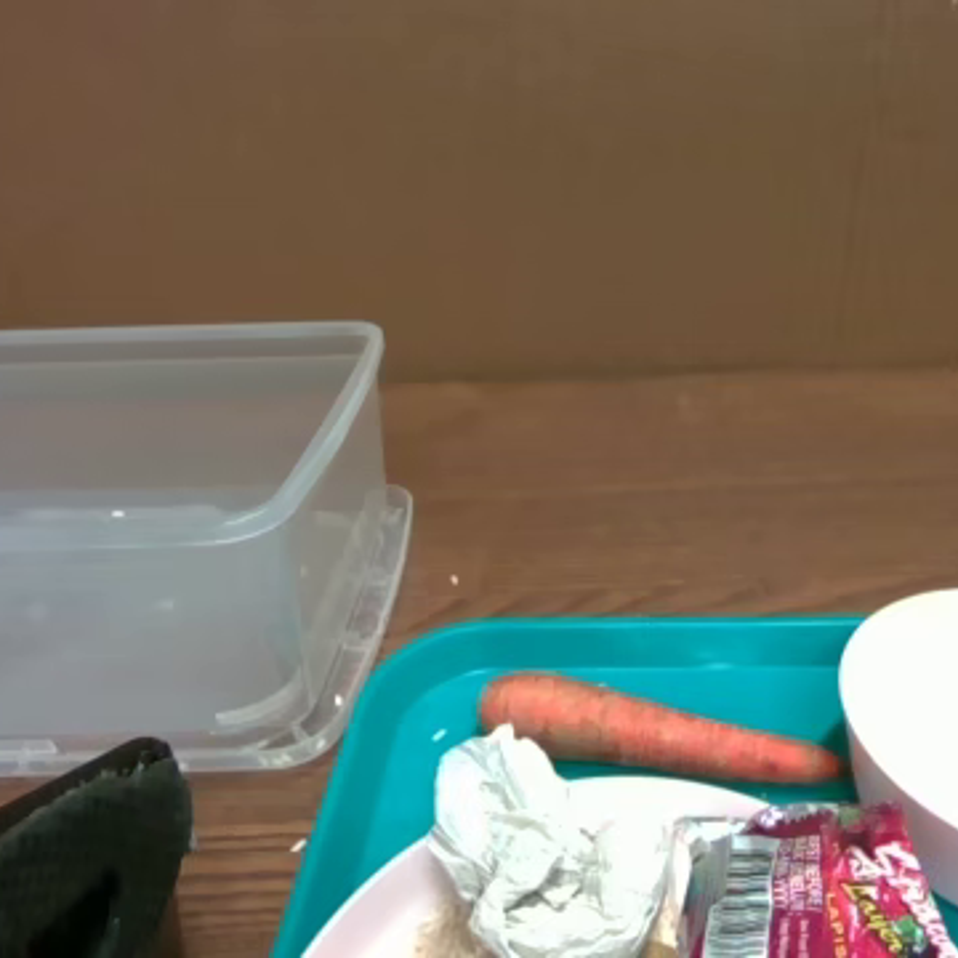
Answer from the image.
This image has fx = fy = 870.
- To shift a zoomed-in viewing window from the red shiny snack wrapper over to the white tissue, would the window move left or right?
- Left.
- Which side of the red shiny snack wrapper, right or left from the camera's view, is farther from the orange carrot for a hand to reach in?
- Right.
- Trimming the image from the top edge downward, which of the red shiny snack wrapper or the orange carrot stays visible longer?
- The red shiny snack wrapper.
